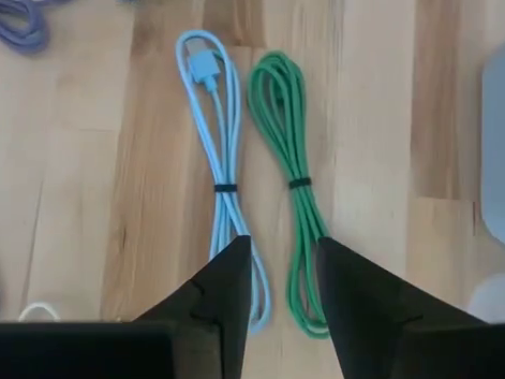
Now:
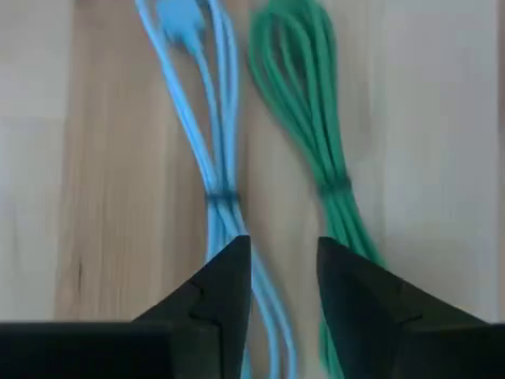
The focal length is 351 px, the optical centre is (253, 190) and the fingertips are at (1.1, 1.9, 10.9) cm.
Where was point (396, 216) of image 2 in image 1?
[341, 209]
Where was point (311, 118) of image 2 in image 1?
[287, 142]
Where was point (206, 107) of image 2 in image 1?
[218, 128]
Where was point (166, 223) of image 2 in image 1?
[186, 201]
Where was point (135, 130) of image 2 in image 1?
[168, 138]
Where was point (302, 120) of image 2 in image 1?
[282, 143]
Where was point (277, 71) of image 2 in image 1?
[266, 108]
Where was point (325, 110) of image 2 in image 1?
[296, 138]
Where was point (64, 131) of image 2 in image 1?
[118, 139]
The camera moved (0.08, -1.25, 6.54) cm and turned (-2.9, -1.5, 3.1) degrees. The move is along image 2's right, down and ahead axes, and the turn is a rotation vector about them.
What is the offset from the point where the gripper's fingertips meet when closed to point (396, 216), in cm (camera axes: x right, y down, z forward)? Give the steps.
Same point in image 1: (341, 209)
Lens distortion: small
With the camera's turn undone = (341, 209) rotated by (2.9, 1.5, -3.1) degrees = (351, 186)
Disparity in x = 351 - 396 = -45 px
Pixels from centre = 351 - 253 = 98 px
Depth = (focal length * move right - pixels from centre * move ahead) / disparity = (351 * 0.08 - 98 * 6.54) / (-45) = (28.08 - 640.92) / (-45) = -612.84 / (-45) = 13.6 cm
Right of the camera = (x - centre x) * depth / focal length = (396 - 253) * 13.6 / 351 = 5.5 cm
Down from the camera = (y - centre y) * depth / focal length = (216 - 190) * 13.6 / 351 = 1.0 cm
From the fingertips = (right, down, depth) - fingertips = (5.5, 1.0, 13.6) - (1.1, 1.9, 10.9) = (4.4, -0.9, 2.7) cm
Would closing now pinch that exact spot? no
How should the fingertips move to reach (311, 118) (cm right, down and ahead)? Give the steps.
Same point in image 1: (287, 142)
Lens distortion: small
With the camera's turn undone = (287, 142) rotated by (2.9, 1.5, -3.1) degrees = (293, 122)
Disparity in x = 293 - 311 = -18 px
Pixels from centre = 293 - 253 = 40 px
Depth = (focal length * move right - pixels from centre * move ahead) / disparity = (351 * 0.08 - 40 * 6.54) / (-18) = (28.08 - 261.6) / (-18) = -233.52 / (-18) = 13.0 cm
Right of the camera = (x - centre x) * depth / focal length = (311 - 253) * 13.0 / 351 = 2.1 cm
Down from the camera = (y - centre y) * depth / focal length = (118 - 190) * 13.0 / 351 = -2.7 cm
From the fingertips = (right, down, depth) - fingertips = (2.1, -2.7, 13.0) - (1.1, 1.9, 10.9) = (1.0, -4.6, 2.1) cm
Would closing now pinch that exact spot? no
